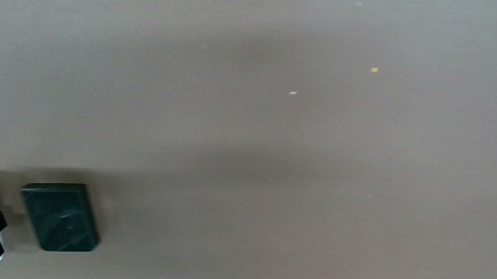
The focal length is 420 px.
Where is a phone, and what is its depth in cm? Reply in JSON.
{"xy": [61, 216], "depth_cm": 49.0}
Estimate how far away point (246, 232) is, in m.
0.50
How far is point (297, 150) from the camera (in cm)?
45.1
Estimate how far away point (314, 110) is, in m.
0.43
